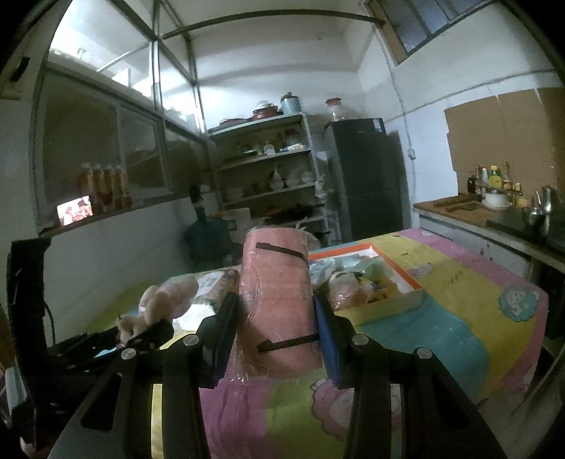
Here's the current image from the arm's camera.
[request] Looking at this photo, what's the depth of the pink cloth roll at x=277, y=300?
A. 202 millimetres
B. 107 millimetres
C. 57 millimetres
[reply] B
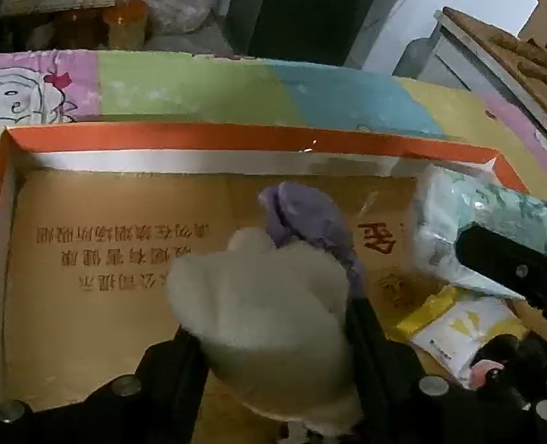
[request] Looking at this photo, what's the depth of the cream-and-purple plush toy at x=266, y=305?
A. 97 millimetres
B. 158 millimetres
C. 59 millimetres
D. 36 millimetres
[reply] A
